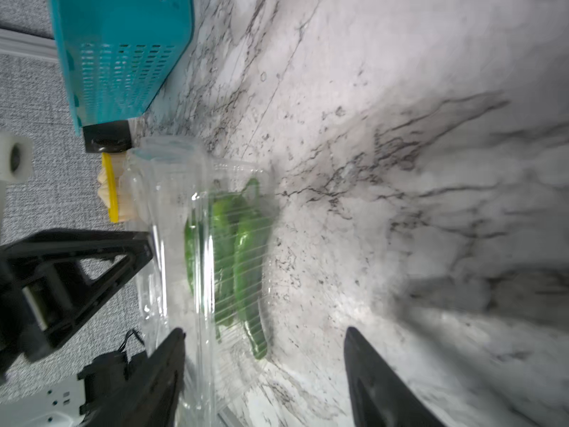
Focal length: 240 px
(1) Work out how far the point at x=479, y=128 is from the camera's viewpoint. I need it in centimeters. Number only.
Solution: 7.8
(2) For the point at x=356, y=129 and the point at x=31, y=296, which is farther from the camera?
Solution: point at x=31, y=296
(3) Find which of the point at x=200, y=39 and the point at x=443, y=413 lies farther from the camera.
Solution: point at x=200, y=39
